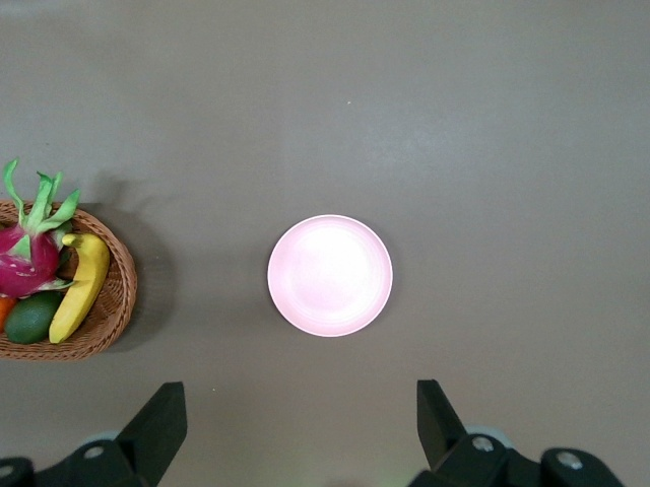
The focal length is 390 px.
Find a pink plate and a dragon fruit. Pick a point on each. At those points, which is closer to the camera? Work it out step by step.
Pink plate: at (330, 269), depth: about 63.1 cm
Dragon fruit: at (30, 244), depth: about 53.9 cm
Compare the depths: 53.9 < 63.1
Closer: dragon fruit
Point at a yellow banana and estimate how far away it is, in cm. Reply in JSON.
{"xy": [91, 249], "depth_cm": 57.4}
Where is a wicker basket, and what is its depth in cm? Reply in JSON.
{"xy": [107, 320], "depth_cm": 63.9}
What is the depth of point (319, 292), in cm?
63.6
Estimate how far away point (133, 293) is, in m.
0.593
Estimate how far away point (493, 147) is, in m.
0.611
